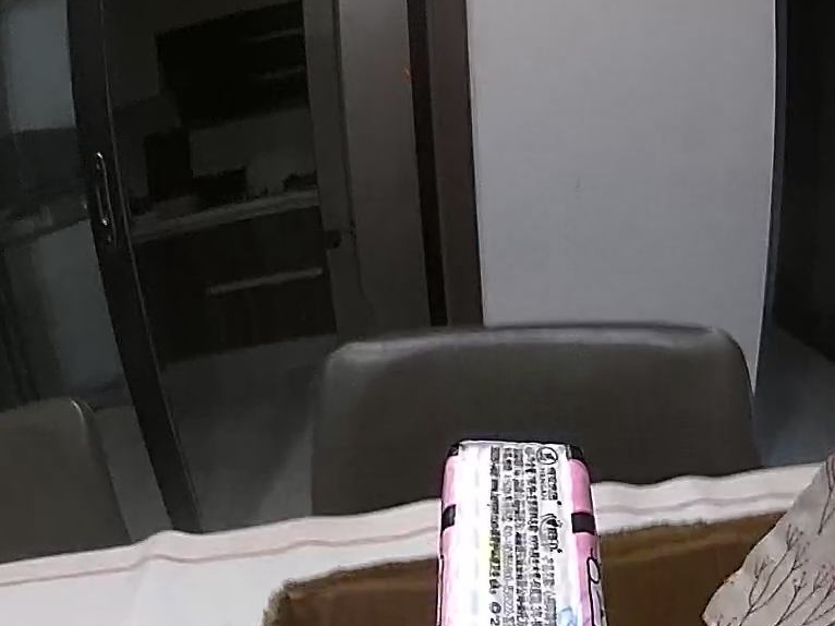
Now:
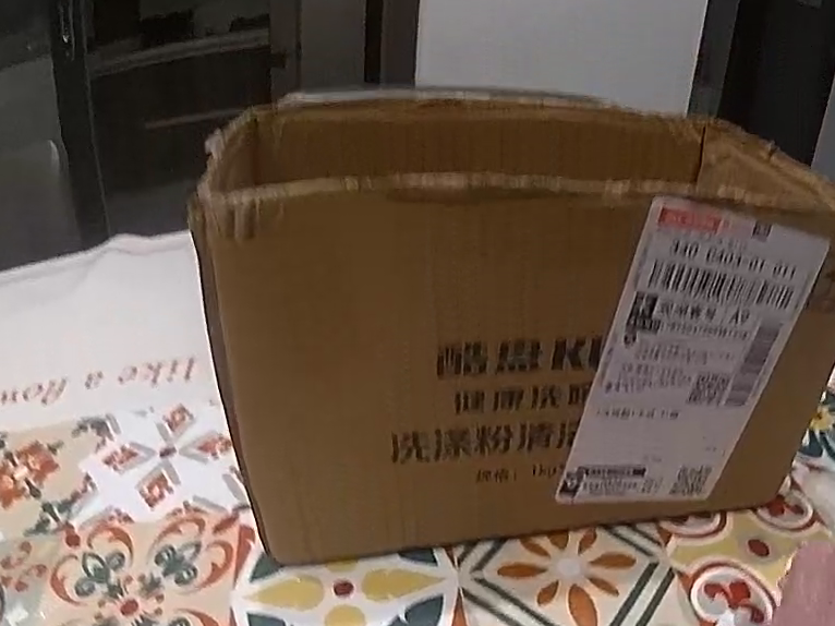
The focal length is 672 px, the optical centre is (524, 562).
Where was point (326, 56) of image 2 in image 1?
[382, 236]
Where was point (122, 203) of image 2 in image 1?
[189, 371]
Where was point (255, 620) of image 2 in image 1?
out of view
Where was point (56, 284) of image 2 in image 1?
[96, 599]
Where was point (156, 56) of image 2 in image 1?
[212, 218]
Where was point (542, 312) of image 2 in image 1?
out of view
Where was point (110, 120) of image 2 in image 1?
[172, 284]
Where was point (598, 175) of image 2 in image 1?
hidden
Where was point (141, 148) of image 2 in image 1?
[206, 314]
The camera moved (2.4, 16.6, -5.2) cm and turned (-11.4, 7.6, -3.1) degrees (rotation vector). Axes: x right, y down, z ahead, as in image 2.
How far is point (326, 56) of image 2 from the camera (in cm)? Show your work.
Match in image 1: (382, 236)
Lens distortion: too large to triangulate
Depth by eye ≈ 109.8 cm
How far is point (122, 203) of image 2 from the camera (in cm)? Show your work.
Match in image 1: (189, 371)
Lens distortion: too large to triangulate
Depth by eye ≈ 241.9 cm
